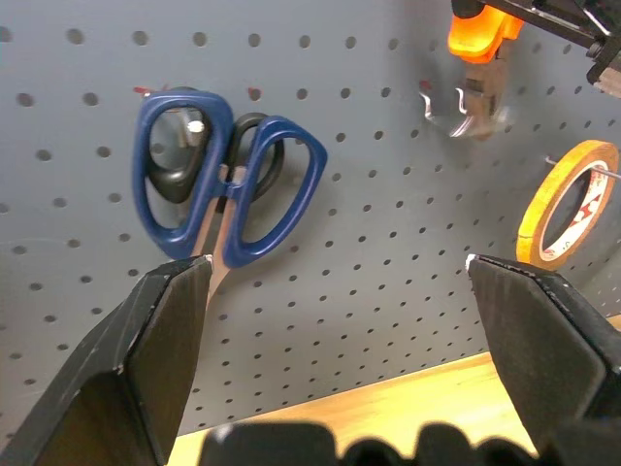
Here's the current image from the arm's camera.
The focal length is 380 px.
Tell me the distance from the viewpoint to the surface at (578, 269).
36.7 centimetres

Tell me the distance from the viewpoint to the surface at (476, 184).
26.6 centimetres

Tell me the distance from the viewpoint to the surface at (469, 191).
26.7 centimetres

